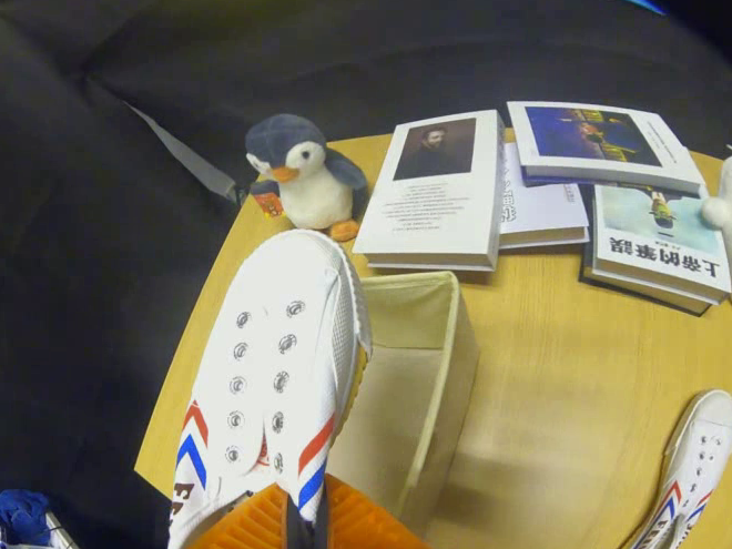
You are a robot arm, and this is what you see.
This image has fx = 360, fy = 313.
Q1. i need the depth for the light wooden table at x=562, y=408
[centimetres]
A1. roughly 31.4 centimetres

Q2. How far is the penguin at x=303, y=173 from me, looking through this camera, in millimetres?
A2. roughly 454 millimetres

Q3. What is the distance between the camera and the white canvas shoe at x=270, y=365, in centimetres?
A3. roughly 13.7 centimetres

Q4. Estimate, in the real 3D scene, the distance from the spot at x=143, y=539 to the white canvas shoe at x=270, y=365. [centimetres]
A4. roughly 127.7 centimetres

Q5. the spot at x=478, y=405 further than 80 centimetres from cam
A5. no

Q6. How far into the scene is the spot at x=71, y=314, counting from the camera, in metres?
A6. roughly 0.665 metres

